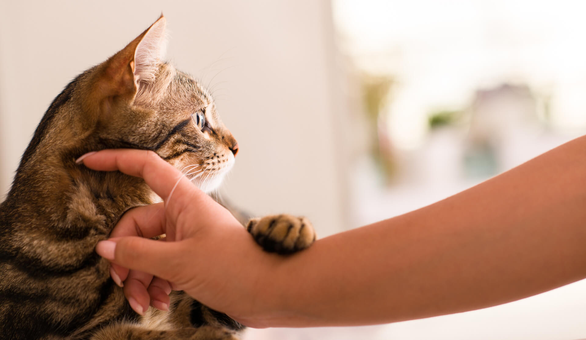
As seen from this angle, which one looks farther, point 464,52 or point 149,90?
point 464,52

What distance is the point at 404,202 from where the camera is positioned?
2.17m

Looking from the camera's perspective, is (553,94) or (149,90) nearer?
(149,90)

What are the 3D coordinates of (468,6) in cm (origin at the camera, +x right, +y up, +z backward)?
(95, 88, -205)

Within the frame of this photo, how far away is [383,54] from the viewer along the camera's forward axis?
82.4 inches

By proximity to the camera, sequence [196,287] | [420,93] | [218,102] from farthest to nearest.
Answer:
1. [420,93]
2. [218,102]
3. [196,287]

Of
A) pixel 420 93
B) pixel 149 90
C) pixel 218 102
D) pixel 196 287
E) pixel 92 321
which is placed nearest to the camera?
pixel 196 287

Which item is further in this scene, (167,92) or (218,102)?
(218,102)

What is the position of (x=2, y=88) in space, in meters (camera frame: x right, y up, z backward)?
(-1.08, 0.31, -1.42)

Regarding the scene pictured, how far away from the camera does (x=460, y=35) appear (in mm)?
2074

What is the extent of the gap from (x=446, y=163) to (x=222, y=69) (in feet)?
4.42

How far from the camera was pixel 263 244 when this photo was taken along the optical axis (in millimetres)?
480

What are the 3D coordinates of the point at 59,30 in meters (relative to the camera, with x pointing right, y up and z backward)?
(-0.89, 0.53, -1.45)

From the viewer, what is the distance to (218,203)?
548 millimetres

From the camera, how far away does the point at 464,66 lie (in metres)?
2.10

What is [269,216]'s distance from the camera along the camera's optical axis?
0.52 meters

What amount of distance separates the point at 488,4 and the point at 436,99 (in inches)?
22.3

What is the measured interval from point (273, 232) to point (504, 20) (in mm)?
2167

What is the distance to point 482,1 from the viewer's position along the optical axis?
2.05m

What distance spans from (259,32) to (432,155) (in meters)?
1.17

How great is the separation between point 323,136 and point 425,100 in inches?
25.6

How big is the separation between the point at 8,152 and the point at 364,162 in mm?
1617

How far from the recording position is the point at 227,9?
5.70 feet
